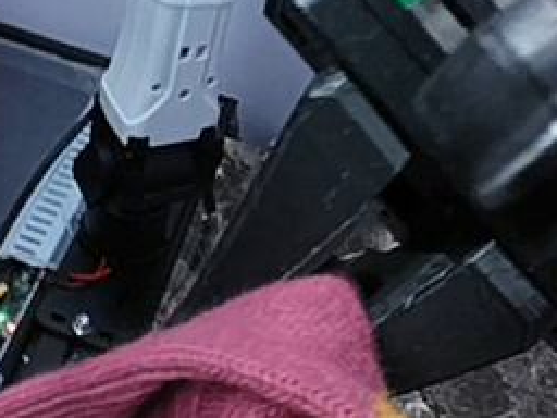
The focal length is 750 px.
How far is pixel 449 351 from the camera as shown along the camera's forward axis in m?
0.117

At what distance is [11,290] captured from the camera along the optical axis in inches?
20.24

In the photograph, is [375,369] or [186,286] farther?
[186,286]

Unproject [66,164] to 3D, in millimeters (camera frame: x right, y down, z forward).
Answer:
(-178, -35, 610)

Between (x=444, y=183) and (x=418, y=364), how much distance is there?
3.0cm

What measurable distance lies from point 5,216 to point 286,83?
292 mm

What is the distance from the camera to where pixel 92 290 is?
1.733 ft

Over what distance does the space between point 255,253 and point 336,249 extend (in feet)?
0.043

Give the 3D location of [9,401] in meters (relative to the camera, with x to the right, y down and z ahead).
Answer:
(-0.041, 0.030, 0.107)

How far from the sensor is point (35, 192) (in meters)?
0.582

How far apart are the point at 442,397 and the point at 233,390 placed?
492 mm

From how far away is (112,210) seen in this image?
497 millimetres

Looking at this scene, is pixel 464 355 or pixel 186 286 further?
pixel 186 286

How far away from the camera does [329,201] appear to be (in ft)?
0.379

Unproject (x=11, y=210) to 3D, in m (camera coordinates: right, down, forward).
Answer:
(-0.210, 0.004, 0.563)

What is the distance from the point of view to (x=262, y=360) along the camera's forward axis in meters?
0.089

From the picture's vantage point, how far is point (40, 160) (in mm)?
608

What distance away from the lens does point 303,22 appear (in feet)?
0.385
